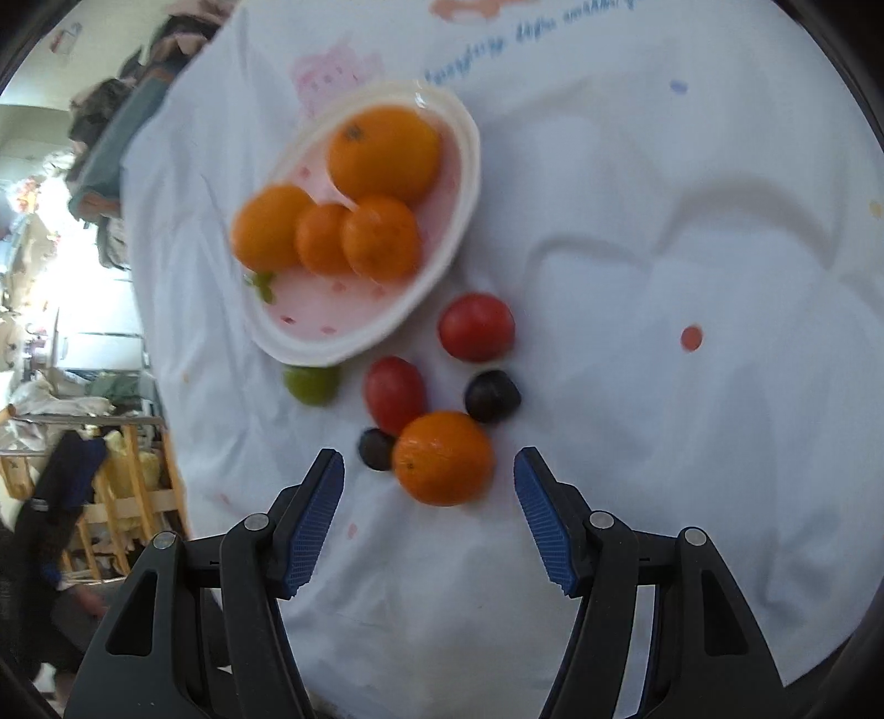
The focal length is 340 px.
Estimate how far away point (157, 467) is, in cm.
135.7
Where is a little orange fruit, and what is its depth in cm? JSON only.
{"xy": [443, 455], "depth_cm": 13.2}
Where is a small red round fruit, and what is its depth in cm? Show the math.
Position in the image: (477, 328)
Edge pixels: (437, 327), (515, 327)
Apparent size = 515 − 437 = 78 px
True size ≈ 3.3 cm
Depth = focal length × true size ÷ apparent size = 340 × 3.3 ÷ 78 = 14.4 cm
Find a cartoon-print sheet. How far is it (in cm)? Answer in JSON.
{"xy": [677, 230], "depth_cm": 10.7}
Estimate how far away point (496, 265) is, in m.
0.15
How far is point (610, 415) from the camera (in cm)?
12.0
